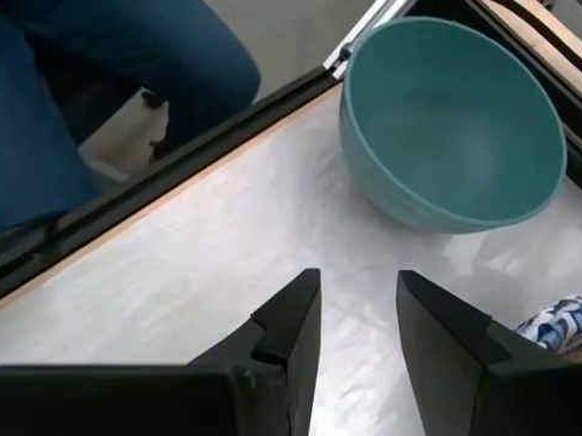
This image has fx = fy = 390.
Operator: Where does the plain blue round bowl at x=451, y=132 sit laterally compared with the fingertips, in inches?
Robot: Estimate: 3.4 in to the right.
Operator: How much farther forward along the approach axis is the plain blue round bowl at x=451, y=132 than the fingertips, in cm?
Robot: It's 20.1 cm.
